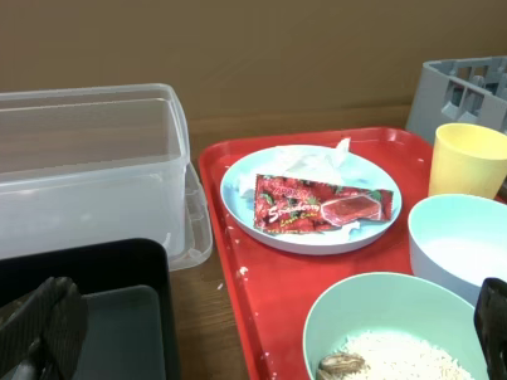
<question>Which direction on screen, down or up, brings the red tray near column 278, row 279 to the red wrapper?
A: down B: up</question>
<answer>B</answer>
<question>Locate the plate near column 362, row 174 first; is the red tray near column 278, row 279 on its left or right side in the image?
A: right B: left</question>
<answer>B</answer>
<question>Assuming the red tray near column 278, row 279 stays put, should the plate near column 362, row 174 be carried down or up in the picture to reach it?
A: up B: down</question>
<answer>B</answer>
<question>Quick one: is the red wrapper right or left of the gripper in the frame?
A: right B: left</question>
<answer>A</answer>
